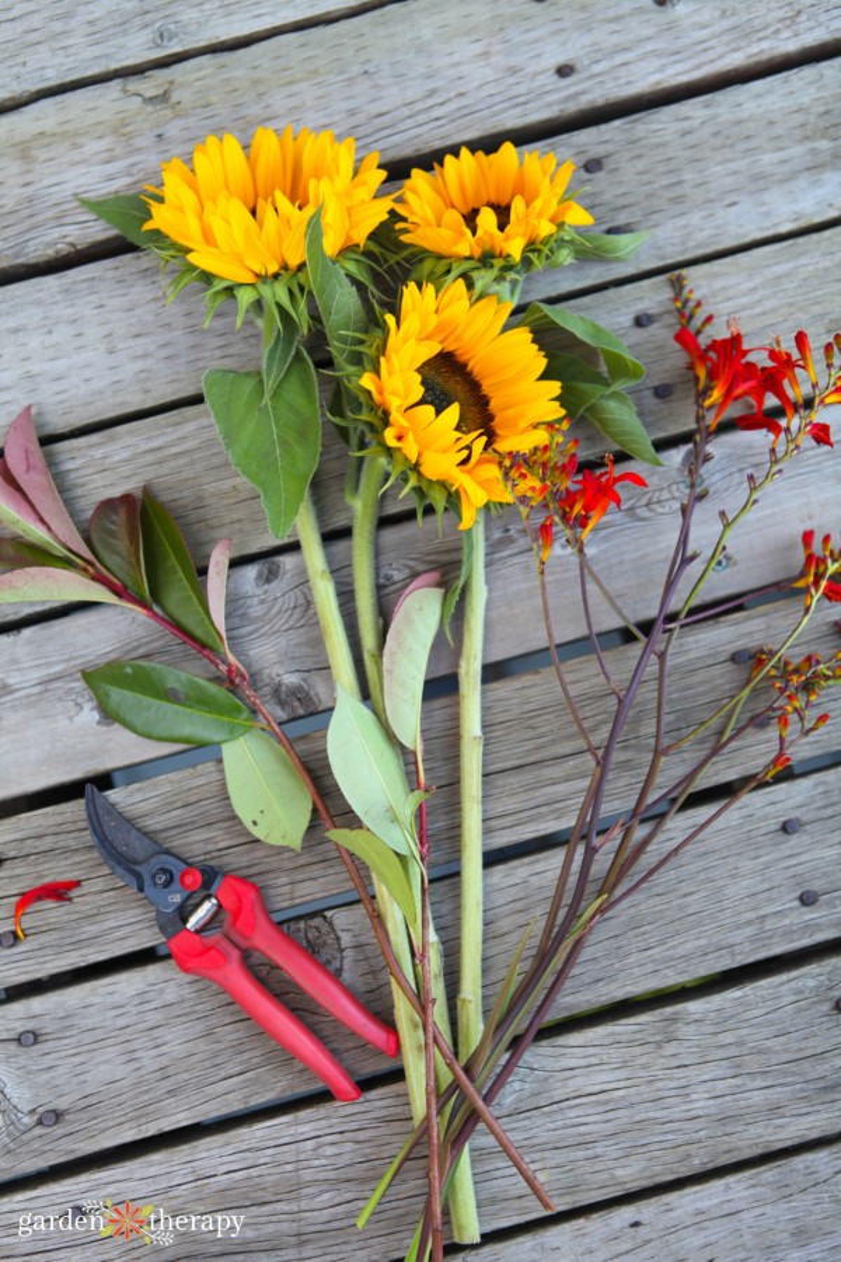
<question>Tell me how far into the scene the yellow sunflower flower head at <267, 202> sits, measured from the camera. Measure in cm. Just the number.</question>
<answer>80.7</answer>
<question>Can you estimate how far pixel <156, 412> is from the red shears handle at <260, 1004> (cm)? Just the number.</question>
<answer>33.8</answer>
<question>is the camera less than 200 centimeters away from the green sunflower leaf at <271, 432>
(yes/no)</question>
<answer>Yes.</answer>
